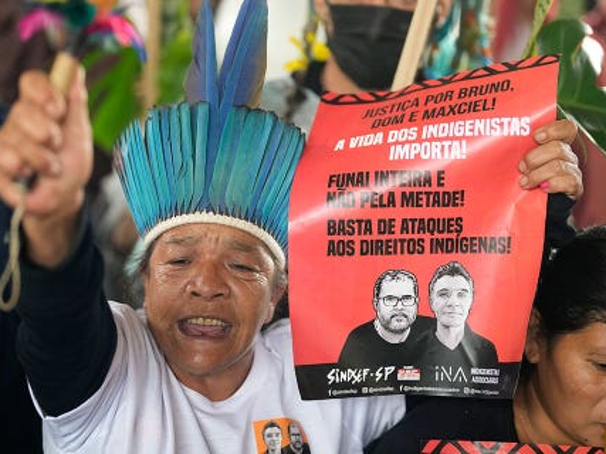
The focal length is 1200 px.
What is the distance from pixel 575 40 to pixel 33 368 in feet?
4.25

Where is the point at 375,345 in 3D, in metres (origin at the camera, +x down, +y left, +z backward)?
(0.21, -0.13, -2.15)

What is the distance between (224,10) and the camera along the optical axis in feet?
14.5

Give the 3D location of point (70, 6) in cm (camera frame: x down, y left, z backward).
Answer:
(-66, 69, -356)

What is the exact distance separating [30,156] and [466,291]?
862 mm

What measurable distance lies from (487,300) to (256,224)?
17.4 inches

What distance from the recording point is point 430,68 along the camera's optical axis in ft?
11.4

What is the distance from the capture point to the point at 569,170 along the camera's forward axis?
81.9 inches

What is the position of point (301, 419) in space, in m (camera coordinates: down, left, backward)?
(0.35, 0.00, -2.21)

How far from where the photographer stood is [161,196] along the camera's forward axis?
7.14 ft

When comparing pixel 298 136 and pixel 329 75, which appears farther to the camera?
pixel 329 75

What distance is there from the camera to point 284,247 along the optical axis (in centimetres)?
228

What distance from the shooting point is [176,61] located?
4.27 m

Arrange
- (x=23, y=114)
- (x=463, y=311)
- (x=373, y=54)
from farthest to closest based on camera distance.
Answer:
(x=373, y=54), (x=463, y=311), (x=23, y=114)

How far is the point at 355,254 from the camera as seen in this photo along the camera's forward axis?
2.15 meters

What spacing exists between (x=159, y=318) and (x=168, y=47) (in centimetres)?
234

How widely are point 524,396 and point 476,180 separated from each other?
0.45 metres

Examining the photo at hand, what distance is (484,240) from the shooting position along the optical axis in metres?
2.10

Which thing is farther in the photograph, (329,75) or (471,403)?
(329,75)

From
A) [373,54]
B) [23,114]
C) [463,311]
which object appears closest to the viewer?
[23,114]

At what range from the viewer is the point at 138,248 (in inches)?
91.4

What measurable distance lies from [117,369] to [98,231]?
1.90 m
